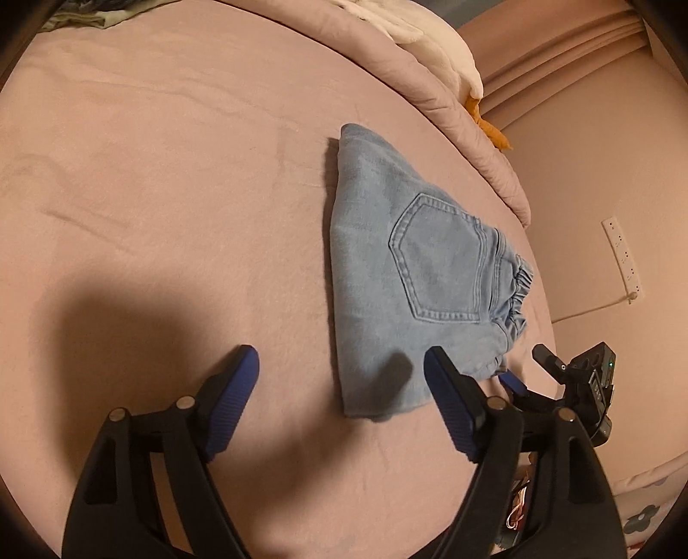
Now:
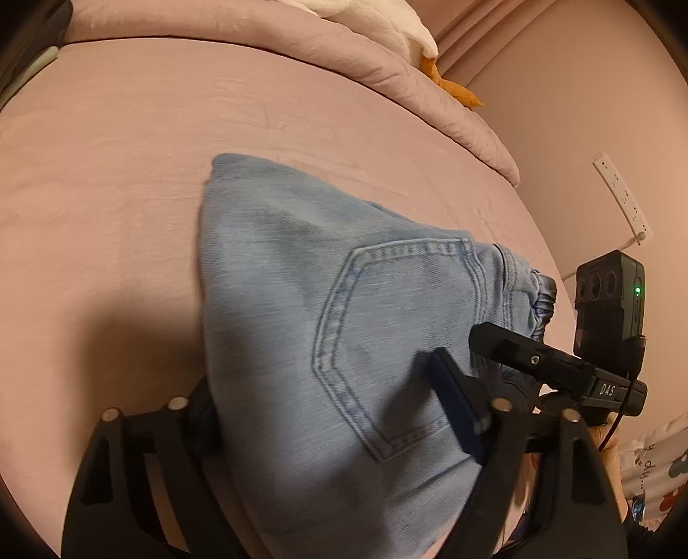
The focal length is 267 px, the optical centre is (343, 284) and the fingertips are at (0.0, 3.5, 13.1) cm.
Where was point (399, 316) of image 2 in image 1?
[437, 239]
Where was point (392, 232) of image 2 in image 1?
[439, 194]
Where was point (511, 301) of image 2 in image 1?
[500, 264]
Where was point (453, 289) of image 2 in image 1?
[467, 236]
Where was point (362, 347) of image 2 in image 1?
[415, 244]
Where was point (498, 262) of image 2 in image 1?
[495, 236]
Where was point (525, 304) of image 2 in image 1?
[509, 271]
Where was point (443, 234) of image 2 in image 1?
[461, 210]
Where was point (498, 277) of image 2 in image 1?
[494, 246]
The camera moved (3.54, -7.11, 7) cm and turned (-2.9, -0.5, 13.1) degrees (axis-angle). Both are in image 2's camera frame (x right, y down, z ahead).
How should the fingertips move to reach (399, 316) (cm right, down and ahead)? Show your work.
In image 1: (437, 239)
Lens distortion: small
With the camera's turn undone = (437, 239) rotated by (2.9, 0.5, -13.1) degrees = (426, 204)
Shift in y = 204 - 316 = -112 px
Pixels from centre = 204 - 284 = -80 px
Depth = (focal length · move down - pixels from centre · move ahead) / shift = (267 · (-7.11) - (-80) · 7) / (-112) = (-1898.37 - (-560)) / (-112) = -1338.37 / (-112) = 11.9 cm
Right of the camera = (x - centre x) · depth / focal length = (399 - 343) · 11.9 / 267 = 2.5 cm
Down from the camera = (y - centre y) · depth / focal length = (316 - 284) · 11.9 / 267 = 1.4 cm
Offset = (right, down, depth) - fingertips = (2.5, 1.4, 11.9) - (0.0, 3.5, 13.1) = (2.5, -2.1, -1.2) cm
Between the fingers? no
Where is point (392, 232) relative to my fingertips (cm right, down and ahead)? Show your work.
In image 1: (439, 194)
Lens distortion: too large to triangulate
Estimated depth ≈ 11.6 cm
Right of the camera = (x - centre x) · depth / focal length = (392 - 343) · 11.6 / 267 = 2.1 cm
Down from the camera = (y - centre y) · depth / focal length = (232 - 284) · 11.6 / 267 = -2.3 cm
Offset = (right, down, depth) - fingertips = (2.1, -2.3, 11.6) - (0.0, 3.5, 13.1) = (2.1, -5.8, -1.5) cm
Between the fingers? no
